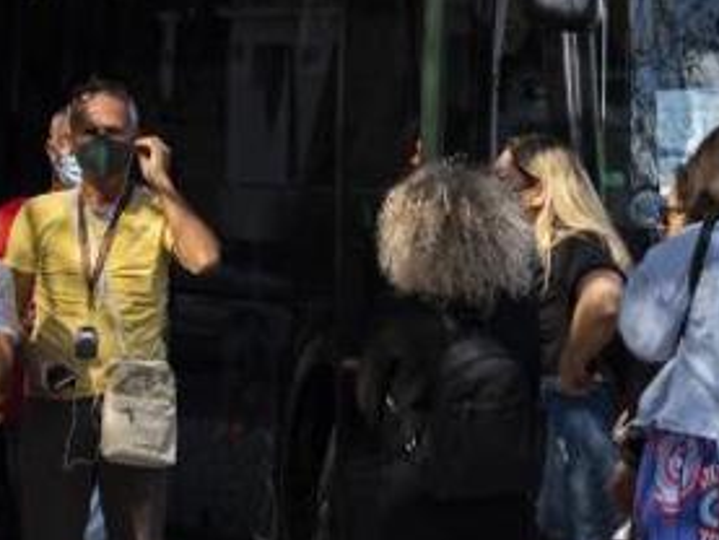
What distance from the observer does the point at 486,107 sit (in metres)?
13.0

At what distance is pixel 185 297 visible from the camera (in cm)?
1557

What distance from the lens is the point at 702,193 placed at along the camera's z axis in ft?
33.7

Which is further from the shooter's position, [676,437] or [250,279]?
[250,279]

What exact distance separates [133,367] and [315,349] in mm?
2184

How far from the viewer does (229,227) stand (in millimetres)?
15249

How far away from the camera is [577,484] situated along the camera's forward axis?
1140 centimetres

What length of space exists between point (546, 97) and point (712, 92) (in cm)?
55

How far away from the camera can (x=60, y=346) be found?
12.3 m

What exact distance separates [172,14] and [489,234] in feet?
19.8

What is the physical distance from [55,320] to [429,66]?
54.7 inches

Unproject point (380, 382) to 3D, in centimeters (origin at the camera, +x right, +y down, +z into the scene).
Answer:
(5, 28, 1047)

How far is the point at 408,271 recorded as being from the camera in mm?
10383

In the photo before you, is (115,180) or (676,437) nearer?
(676,437)

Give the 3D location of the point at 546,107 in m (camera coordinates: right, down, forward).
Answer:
(0.56, -0.48, 12.68)

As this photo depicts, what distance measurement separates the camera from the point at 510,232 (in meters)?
10.4

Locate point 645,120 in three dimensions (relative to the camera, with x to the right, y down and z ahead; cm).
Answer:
(84, -44, 1244)

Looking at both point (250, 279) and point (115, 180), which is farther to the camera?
point (250, 279)

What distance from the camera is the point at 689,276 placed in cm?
1029

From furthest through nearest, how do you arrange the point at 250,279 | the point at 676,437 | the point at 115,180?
the point at 250,279, the point at 115,180, the point at 676,437

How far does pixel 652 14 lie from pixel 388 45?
1772 mm

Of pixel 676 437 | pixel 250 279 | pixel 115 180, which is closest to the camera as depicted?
pixel 676 437

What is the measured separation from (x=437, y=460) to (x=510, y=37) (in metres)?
2.95
